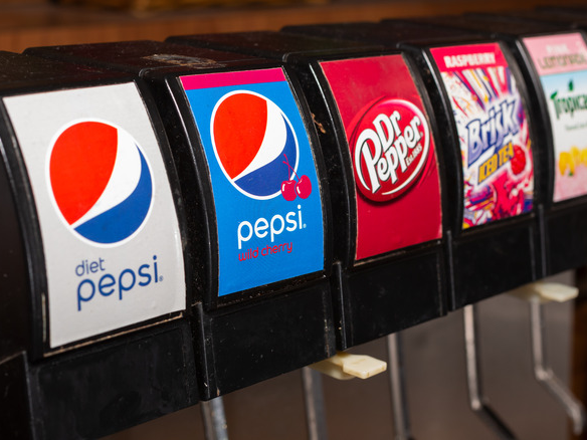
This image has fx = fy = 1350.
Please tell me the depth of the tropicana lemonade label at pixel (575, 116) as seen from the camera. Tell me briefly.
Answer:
The depth is 66.8cm.
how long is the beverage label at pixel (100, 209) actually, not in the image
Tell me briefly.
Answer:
close to 8.9cm
